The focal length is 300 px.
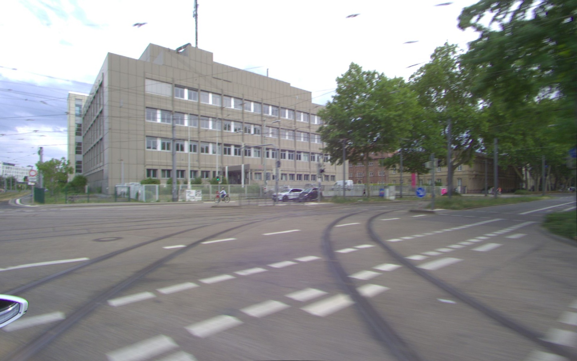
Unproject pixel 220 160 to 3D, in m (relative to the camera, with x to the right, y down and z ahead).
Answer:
(-13.30, -4.77, 57.60)

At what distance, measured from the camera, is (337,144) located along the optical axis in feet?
107

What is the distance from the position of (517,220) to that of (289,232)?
40.9 feet

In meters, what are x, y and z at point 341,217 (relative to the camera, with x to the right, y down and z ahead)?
(2.76, 1.60, 15.39)

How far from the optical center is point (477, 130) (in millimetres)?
39221

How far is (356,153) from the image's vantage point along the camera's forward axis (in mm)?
35327

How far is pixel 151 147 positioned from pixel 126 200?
70.2ft

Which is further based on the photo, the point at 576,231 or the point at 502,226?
the point at 502,226

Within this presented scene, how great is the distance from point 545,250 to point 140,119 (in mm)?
52744

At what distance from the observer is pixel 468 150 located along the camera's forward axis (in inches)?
1979

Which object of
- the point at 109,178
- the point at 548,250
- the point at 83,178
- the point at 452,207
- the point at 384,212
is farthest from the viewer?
the point at 83,178

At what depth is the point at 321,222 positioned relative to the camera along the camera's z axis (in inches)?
517

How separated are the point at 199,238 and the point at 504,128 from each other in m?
45.7

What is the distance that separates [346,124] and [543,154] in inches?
2875

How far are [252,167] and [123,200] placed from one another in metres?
20.7

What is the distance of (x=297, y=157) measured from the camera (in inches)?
3007

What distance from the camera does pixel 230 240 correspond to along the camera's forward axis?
860 centimetres

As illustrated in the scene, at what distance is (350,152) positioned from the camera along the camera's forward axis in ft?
123

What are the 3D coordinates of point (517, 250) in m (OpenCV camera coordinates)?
(5.94, 1.61, 7.66)

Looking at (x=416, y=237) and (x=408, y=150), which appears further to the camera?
(x=408, y=150)

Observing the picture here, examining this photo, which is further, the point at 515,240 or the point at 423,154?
the point at 423,154

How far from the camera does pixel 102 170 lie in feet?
173

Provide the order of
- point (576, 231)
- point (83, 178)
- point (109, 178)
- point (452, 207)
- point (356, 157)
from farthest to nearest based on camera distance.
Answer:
point (83, 178) → point (109, 178) → point (356, 157) → point (452, 207) → point (576, 231)
